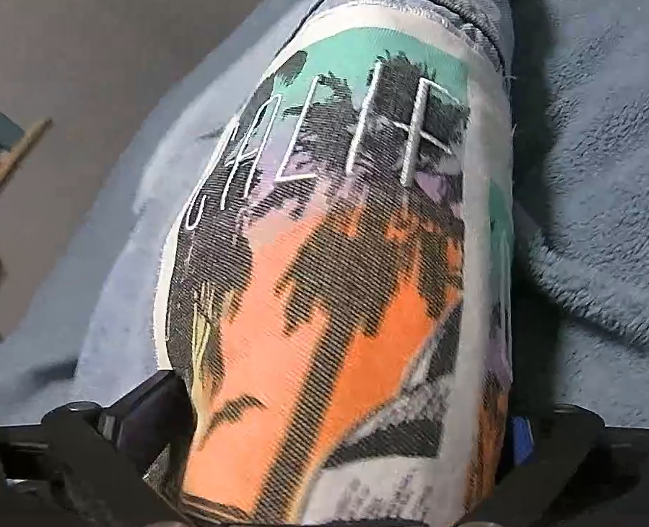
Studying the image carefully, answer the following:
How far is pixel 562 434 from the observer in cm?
8.1

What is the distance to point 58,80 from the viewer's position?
6.552 ft

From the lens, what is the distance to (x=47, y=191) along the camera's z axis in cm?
195.0

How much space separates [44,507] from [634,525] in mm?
77

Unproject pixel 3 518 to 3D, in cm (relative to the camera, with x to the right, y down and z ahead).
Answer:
(-4.2, 3.3, 5.5)

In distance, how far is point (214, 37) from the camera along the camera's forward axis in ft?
6.88

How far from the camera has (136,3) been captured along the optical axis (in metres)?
2.00

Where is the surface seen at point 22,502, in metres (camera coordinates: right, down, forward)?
(-0.041, 0.032, 0.059)

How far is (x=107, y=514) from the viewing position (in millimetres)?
63

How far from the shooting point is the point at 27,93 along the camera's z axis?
191.5 cm

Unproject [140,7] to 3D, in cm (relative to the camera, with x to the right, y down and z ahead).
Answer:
(-79.0, -108.8, 201.7)

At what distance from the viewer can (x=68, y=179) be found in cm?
200.3

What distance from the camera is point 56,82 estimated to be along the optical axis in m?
2.00
